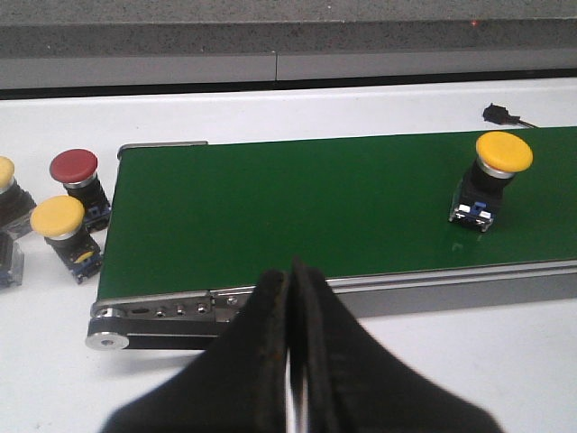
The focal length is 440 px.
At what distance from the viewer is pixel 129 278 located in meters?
0.317

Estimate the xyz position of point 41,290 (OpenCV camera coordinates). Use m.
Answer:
(-0.213, 0.080, 0.382)

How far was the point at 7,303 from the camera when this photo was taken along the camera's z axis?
0.373 meters

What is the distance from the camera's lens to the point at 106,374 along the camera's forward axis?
1.119ft

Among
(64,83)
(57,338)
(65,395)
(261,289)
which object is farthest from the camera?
(64,83)

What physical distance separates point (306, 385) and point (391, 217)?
0.966 ft

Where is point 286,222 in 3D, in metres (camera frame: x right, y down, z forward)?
(-0.002, 0.021, 0.356)

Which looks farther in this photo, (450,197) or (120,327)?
(450,197)

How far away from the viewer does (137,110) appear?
536mm

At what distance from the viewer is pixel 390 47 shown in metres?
0.546

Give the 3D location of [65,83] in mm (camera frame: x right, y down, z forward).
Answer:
(-271, -137, 540)

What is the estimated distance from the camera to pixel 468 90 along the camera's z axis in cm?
59.4

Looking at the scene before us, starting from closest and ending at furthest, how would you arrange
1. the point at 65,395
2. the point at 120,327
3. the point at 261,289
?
the point at 261,289 < the point at 120,327 < the point at 65,395

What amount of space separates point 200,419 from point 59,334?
0.358 meters

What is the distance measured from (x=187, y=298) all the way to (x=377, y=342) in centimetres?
24.9

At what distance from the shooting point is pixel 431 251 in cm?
34.4

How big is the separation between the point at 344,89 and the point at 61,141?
1.141 ft

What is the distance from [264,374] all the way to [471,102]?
584 mm

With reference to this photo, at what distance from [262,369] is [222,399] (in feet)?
0.033

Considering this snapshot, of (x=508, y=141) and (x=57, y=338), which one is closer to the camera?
(x=508, y=141)

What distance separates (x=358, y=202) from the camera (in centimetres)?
37.3

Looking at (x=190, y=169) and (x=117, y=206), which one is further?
(x=190, y=169)

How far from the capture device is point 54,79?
21.03 inches
